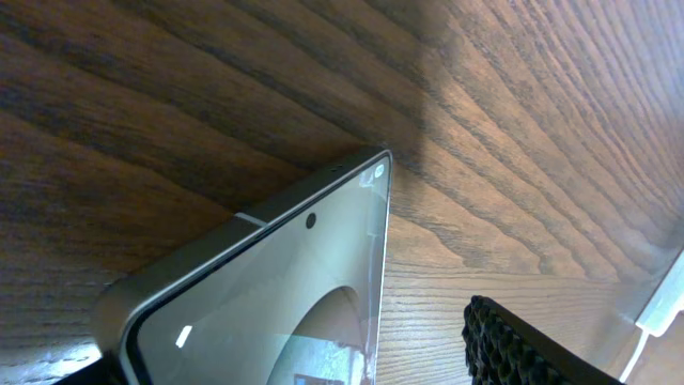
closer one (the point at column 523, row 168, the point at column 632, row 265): point at column 523, row 168
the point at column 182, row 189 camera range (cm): 8
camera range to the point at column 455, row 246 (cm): 15
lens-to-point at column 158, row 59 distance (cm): 7
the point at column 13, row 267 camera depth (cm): 7
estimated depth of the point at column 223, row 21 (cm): 7
